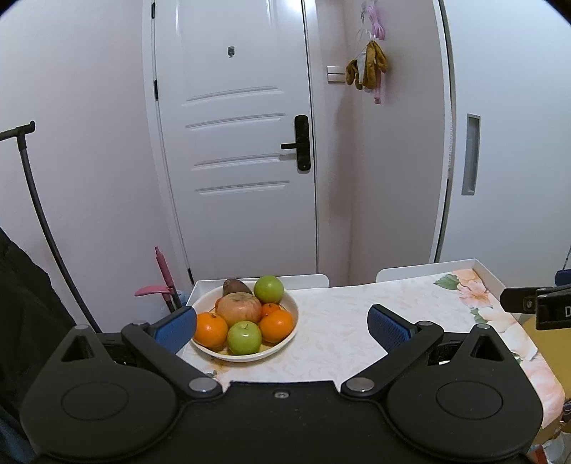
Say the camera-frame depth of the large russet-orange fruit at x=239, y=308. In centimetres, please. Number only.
40.8

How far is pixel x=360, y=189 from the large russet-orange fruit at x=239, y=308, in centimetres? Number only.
93.9

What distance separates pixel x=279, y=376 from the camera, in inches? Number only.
14.1

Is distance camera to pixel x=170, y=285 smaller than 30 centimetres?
No.

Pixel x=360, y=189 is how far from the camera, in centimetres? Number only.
116.3

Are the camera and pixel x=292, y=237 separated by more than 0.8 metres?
Yes.

